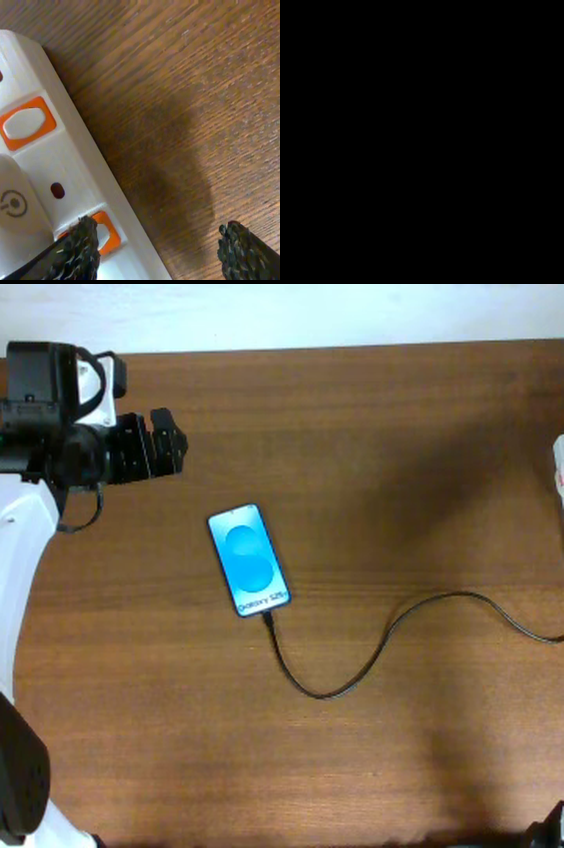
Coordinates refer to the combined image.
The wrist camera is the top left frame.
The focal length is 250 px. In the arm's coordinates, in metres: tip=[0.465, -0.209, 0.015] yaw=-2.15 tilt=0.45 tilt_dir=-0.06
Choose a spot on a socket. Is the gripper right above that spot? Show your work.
Socket: pixel (73, 156)
Spot straight below the gripper: (173, 213)
Error right in the picture ≈ -0.038 m
Error up in the picture ≈ 0.027 m
Picture right, in the arm's axes = (cos(yaw), sin(yaw)) = (cos(-2.15), sin(-2.15)) = (-0.547, -0.837)
Picture up, in the arm's axes = (-sin(yaw), cos(yaw)) = (0.837, -0.547)
Move = error right × picture right + error up × picture up = -0.038 × (-0.547, -0.837) + 0.027 × (0.837, -0.547) = (0.043, 0.017) m
New position = tip + move = (0.465, -0.209) + (0.043, 0.017) = (0.508, -0.192) m
Length of the move = √(0.043² + 0.017²) = 0.046 m
Lined up (within 0.02 m)? 0.046 ≥ 0.02, so no
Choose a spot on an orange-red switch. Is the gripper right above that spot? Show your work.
Orange-red switch: pixel (109, 234)
Spot straight below the gripper: (173, 213)
Error right in the picture ≈ -0.022 m
Error up in the picture ≈ -0.003 m
Picture right, in the arm's axes = (cos(yaw), sin(yaw)) = (cos(-2.15), sin(-2.15)) = (-0.547, -0.837)
Picture up, in the arm's axes = (-sin(yaw), cos(yaw)) = (0.837, -0.547)
Move = error right × picture right + error up × picture up = -0.022 × (-0.547, -0.837) + (-0.003) × (0.837, -0.547) = (0.010, 0.020) m
New position = tip + move = (0.465, -0.209) + (0.010, 0.020) = (0.475, -0.189) m
Length of the move = √(0.010² + 0.020²) = 0.022 m
Lined up (within 0.02 m)? 0.022 ≥ 0.02, so no
